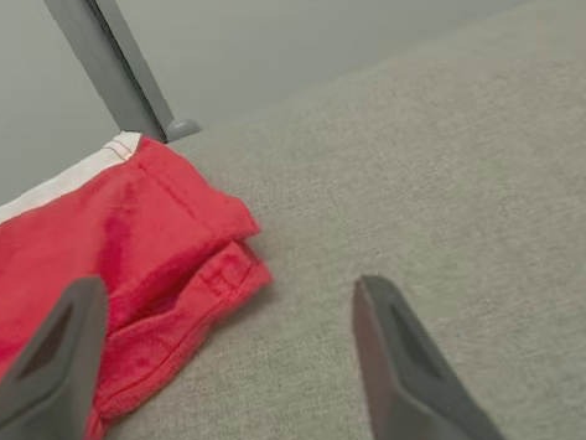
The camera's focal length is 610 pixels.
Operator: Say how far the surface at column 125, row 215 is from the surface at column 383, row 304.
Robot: 18.9 cm
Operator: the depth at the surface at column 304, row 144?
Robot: 30.0 cm
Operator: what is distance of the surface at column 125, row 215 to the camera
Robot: 26.5 cm
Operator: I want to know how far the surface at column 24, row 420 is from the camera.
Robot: 7.2 cm
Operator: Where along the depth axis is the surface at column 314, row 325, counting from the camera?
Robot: 19.7 cm
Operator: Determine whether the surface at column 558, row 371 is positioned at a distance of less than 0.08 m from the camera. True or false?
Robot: False
